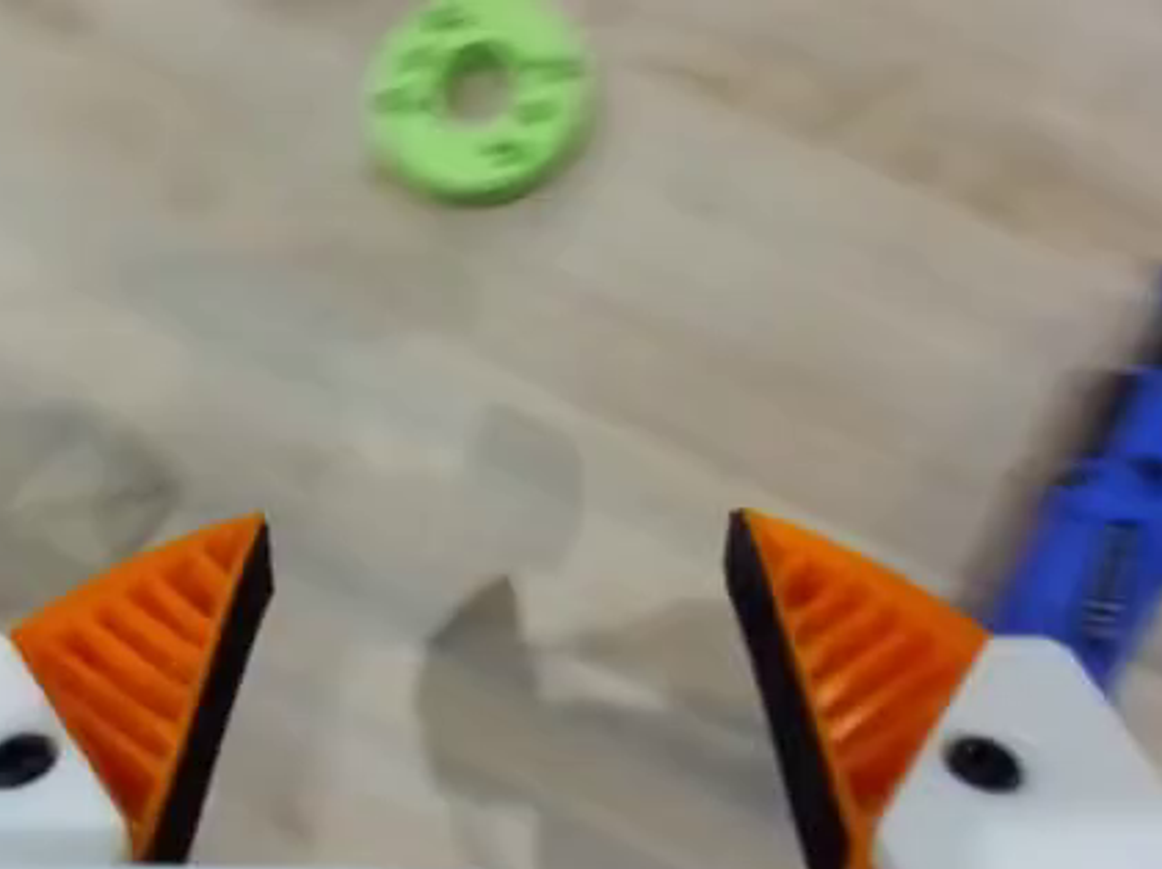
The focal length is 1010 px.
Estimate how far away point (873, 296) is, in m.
0.41
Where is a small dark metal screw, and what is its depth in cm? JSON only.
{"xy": [981, 762], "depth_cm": 12.1}
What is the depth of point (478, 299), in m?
0.43
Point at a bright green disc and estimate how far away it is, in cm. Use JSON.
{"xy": [467, 161], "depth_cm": 41.3}
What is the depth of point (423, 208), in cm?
43.4
